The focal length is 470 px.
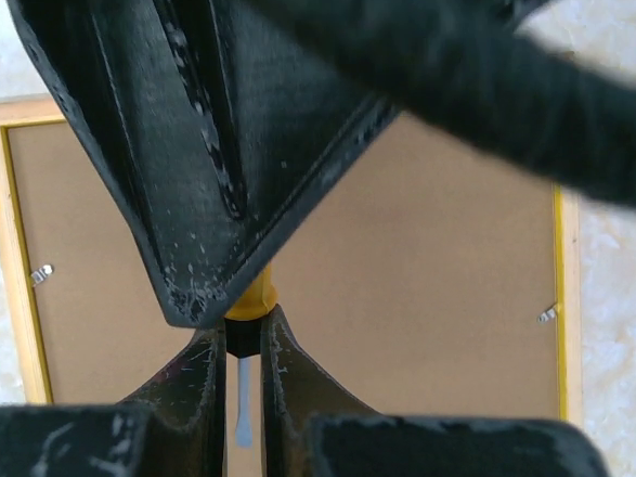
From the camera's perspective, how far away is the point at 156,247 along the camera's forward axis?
95mm

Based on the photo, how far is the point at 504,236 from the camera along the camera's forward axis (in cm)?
39.6

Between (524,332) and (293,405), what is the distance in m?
0.383

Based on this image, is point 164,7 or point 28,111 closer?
point 164,7

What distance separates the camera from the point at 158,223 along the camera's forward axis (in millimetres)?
92

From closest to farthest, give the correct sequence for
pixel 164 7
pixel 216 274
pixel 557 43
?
pixel 164 7
pixel 216 274
pixel 557 43

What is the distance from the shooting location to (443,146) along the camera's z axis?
37.7cm

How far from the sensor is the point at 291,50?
7.0cm

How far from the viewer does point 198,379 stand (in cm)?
8.4

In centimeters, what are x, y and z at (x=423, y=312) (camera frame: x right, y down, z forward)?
(8.3, 6.0, 38.8)

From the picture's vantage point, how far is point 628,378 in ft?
1.448

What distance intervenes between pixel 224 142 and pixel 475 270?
0.347 meters

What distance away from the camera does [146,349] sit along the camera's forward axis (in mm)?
347

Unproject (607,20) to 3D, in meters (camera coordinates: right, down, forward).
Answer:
(0.228, -0.173, 0.403)

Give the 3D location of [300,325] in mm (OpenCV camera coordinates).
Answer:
(-15, 68, 367)

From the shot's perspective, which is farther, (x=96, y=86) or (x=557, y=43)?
(x=557, y=43)

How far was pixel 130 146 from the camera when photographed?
0.084 metres

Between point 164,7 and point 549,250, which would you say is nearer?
point 164,7

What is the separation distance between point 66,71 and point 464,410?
41.0cm

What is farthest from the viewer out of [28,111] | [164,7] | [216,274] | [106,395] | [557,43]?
[557,43]

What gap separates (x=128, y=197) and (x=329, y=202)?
276 mm

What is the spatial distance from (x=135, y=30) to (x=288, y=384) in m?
0.065

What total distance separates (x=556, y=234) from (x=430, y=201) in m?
0.113
